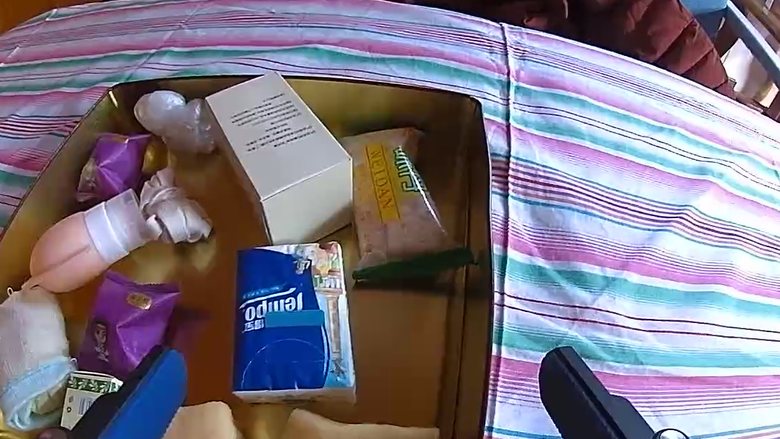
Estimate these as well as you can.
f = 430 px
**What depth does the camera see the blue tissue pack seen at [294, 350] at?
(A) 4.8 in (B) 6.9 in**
B

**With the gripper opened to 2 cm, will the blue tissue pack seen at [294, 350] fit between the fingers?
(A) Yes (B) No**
B

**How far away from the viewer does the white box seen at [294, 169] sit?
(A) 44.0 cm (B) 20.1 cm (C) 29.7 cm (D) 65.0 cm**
B

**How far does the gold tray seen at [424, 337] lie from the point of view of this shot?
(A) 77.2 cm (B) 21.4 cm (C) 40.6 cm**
B

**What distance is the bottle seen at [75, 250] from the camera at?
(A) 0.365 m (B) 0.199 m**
B

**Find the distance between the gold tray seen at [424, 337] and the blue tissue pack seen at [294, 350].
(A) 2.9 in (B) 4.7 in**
A

